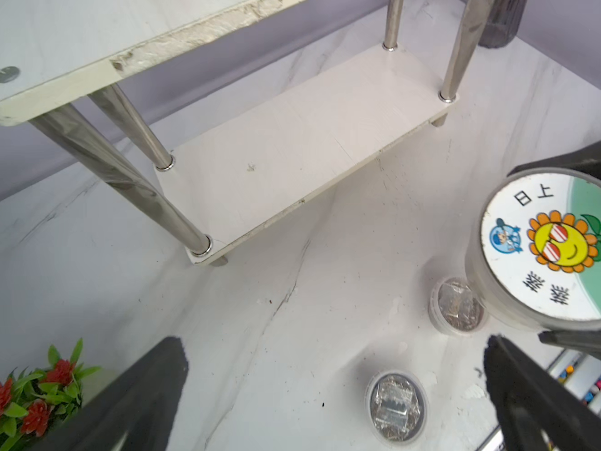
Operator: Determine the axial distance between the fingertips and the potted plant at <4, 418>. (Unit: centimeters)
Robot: 8.3 cm
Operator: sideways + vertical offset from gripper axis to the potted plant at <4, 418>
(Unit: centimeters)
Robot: 28.1 cm to the left and 19.7 cm down
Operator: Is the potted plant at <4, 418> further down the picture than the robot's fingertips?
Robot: yes
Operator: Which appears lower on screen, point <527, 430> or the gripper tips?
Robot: point <527, 430>
